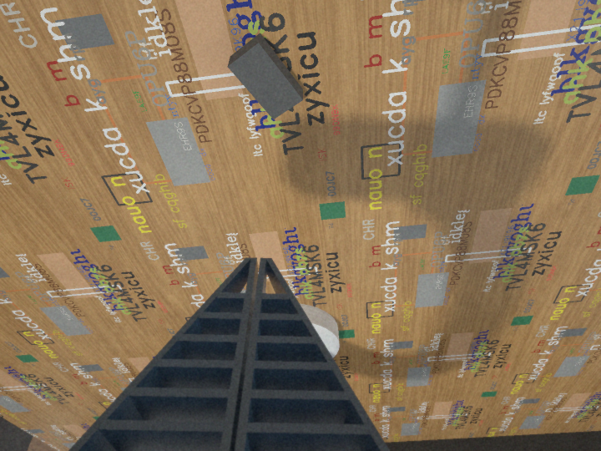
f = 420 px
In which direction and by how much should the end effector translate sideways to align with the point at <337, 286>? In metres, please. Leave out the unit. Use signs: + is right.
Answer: 0.041
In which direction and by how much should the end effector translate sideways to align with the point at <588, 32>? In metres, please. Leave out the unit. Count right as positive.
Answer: 0.148
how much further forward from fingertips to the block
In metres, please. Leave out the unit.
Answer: 0.117
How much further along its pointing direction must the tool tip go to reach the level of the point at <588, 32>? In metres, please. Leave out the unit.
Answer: 0.132
